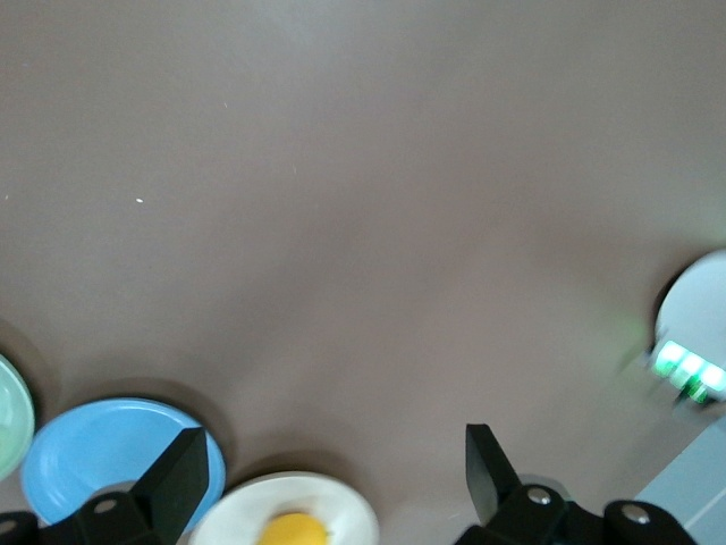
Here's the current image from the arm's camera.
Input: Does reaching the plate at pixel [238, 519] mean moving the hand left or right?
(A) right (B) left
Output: (B)
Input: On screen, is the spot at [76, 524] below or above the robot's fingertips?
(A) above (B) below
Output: (B)
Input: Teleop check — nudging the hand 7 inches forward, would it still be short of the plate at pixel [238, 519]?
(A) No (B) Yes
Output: (B)
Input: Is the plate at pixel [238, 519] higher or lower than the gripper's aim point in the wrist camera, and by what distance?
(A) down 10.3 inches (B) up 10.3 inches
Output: (A)
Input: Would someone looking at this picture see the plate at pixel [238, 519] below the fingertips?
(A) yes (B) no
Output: (A)
